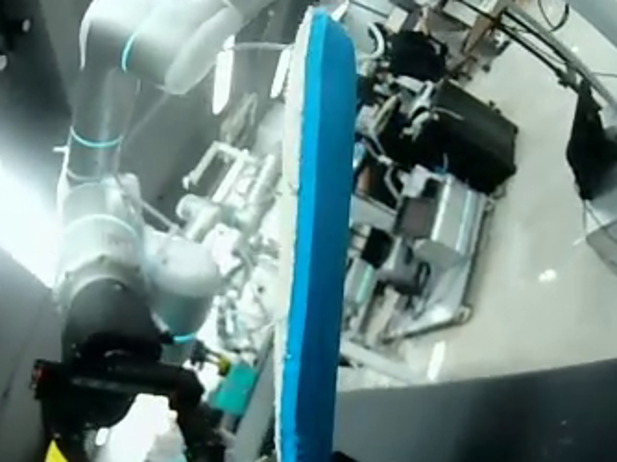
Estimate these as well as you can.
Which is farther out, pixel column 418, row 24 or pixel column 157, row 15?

Pixel column 418, row 24.

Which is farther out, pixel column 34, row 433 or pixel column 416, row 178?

Pixel column 34, row 433.

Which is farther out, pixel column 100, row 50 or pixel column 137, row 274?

Pixel column 100, row 50.

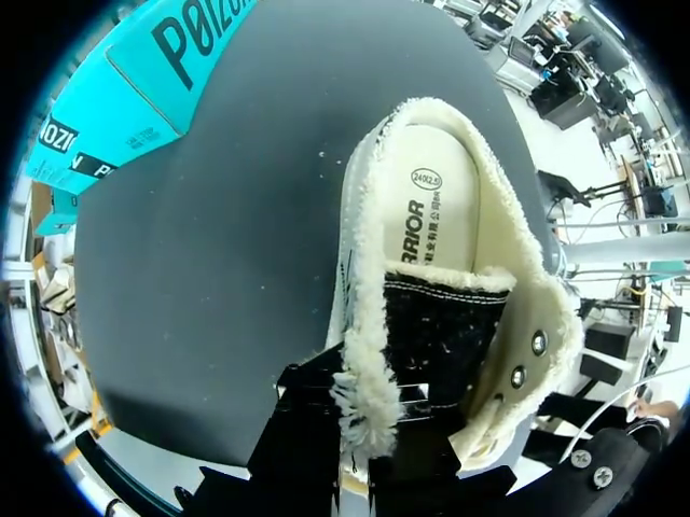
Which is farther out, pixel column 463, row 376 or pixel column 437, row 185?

Pixel column 437, row 185.

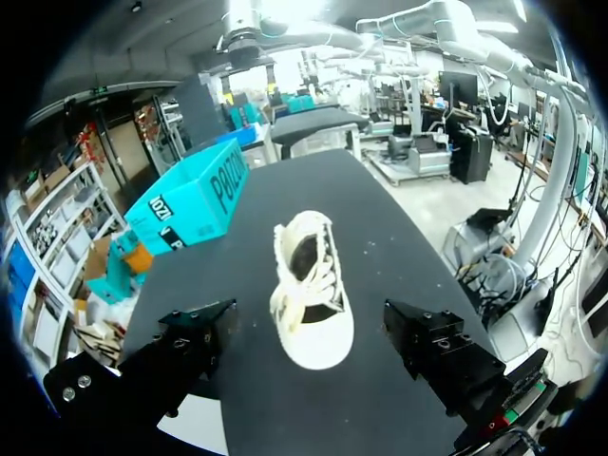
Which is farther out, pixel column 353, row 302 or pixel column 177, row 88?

Pixel column 177, row 88.

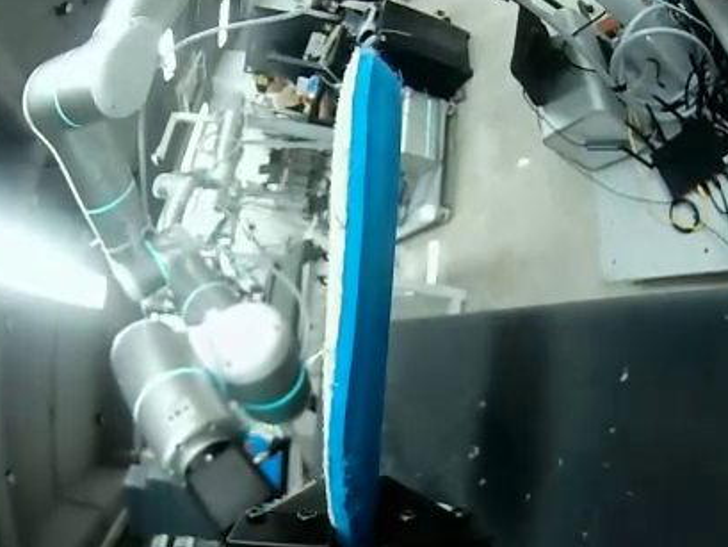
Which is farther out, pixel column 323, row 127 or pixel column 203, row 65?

Pixel column 203, row 65.

